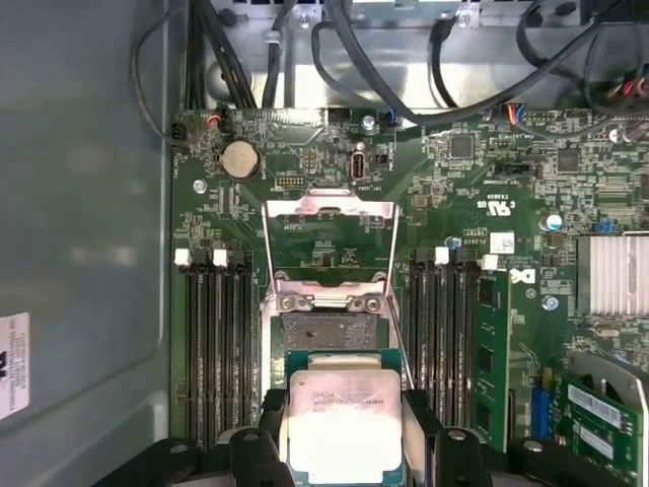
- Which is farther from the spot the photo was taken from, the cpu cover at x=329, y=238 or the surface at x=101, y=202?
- the cpu cover at x=329, y=238
